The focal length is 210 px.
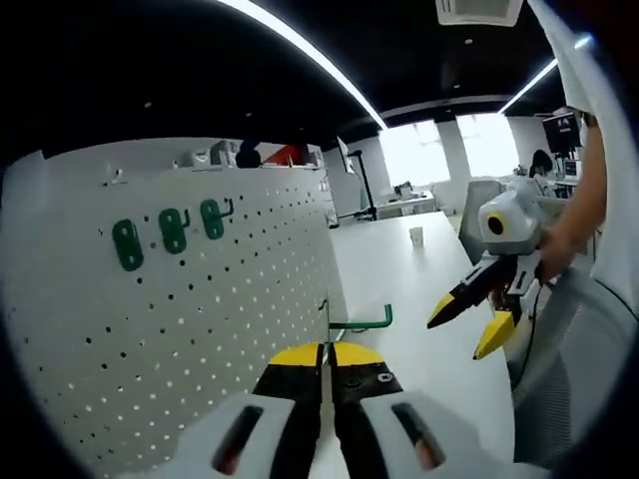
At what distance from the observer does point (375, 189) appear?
5.32m

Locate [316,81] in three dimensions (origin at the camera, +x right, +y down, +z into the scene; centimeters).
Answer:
(-9.9, -253.2, 257.8)

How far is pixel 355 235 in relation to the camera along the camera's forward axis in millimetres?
1562

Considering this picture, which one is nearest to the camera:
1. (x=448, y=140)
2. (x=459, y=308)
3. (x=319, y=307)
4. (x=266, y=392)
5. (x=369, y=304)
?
(x=266, y=392)

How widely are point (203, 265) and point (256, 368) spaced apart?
0.15 metres

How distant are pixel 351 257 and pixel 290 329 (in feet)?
2.46

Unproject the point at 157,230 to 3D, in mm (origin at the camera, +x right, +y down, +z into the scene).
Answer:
(-156, -13, 155)

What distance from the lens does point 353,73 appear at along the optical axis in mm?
2555

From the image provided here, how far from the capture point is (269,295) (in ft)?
0.93

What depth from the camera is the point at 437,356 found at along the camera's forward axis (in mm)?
304

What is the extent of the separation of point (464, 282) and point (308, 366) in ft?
0.76

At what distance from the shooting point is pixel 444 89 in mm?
3022

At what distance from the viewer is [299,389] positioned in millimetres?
62

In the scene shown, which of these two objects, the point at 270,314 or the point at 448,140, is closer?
the point at 270,314

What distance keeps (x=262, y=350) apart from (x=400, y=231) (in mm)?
1261

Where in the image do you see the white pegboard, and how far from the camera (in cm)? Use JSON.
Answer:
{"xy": [200, 319], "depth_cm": 18.5}

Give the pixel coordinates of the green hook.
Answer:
[379, 324]

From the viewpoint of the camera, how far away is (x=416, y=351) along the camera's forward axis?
33.8 cm

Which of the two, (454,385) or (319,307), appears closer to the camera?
(454,385)
